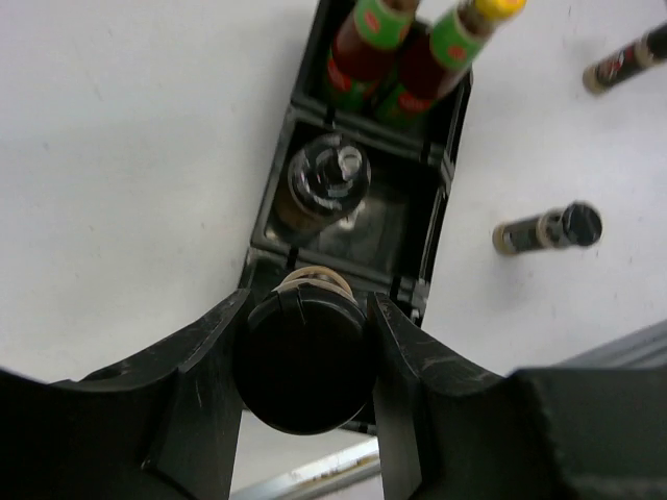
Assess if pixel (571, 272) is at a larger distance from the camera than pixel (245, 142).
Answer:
yes
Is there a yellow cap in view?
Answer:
Yes, there is a yellow cap near the top of the photo.
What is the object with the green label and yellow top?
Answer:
A sauce bottle
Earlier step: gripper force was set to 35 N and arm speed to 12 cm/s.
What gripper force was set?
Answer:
35 N
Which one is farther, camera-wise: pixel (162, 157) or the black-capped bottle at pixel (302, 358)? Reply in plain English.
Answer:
Pixel (162, 157), by depth.
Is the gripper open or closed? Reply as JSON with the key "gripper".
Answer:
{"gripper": "open"}
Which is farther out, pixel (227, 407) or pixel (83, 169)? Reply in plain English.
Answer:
Pixel (83, 169), it's more distant.
